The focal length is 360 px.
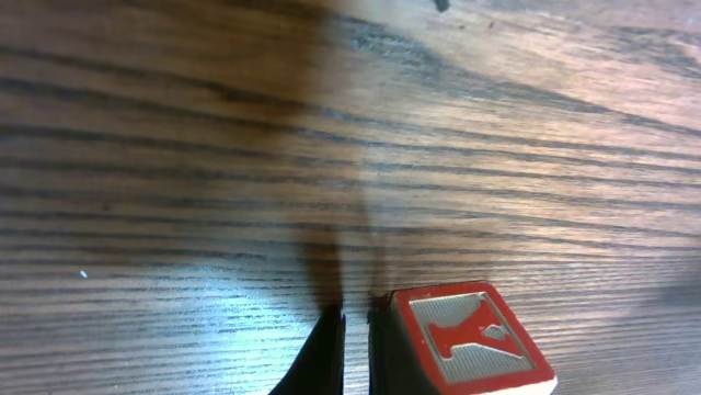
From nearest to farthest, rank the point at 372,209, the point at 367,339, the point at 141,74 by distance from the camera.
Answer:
the point at 141,74 → the point at 372,209 → the point at 367,339

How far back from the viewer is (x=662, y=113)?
8.1cm

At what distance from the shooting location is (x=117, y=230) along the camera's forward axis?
69mm

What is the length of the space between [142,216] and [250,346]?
0.155 ft

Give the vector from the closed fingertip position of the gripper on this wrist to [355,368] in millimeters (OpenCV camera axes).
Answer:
(2, 20, 17)

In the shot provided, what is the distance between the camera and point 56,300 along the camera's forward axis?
0.074m

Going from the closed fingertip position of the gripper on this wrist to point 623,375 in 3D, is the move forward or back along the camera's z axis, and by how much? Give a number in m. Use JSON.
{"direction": "forward", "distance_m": 0.068}

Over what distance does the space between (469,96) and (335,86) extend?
26mm

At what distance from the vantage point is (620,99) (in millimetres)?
77

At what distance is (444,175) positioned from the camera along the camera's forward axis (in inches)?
3.06

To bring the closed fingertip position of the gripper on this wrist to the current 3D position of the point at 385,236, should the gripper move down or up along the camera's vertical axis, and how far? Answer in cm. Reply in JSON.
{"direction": "up", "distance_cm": 2.5}

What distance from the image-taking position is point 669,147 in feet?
0.288

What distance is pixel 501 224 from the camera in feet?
0.295

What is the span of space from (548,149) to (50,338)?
4.74 inches

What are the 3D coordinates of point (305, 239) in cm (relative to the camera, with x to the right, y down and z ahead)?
(-1.0, 0.9, 8.0)

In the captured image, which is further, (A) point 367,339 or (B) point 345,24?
(A) point 367,339

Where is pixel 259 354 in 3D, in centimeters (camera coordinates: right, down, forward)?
(-2.6, 4.3, 9.8)

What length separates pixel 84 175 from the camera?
6.1cm

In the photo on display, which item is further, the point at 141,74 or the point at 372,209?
the point at 372,209

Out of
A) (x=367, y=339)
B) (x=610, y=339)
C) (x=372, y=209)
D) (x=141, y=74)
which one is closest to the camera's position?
(x=141, y=74)

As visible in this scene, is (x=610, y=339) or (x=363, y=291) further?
(x=610, y=339)

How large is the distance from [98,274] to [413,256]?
0.230ft

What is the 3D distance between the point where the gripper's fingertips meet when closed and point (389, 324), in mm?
18

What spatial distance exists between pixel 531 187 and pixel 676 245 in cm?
6.8

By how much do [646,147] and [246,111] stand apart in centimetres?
9.4

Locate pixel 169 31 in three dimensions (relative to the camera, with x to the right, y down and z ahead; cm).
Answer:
(-2.7, -2.5, 5.3)

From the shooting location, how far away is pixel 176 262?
76 millimetres
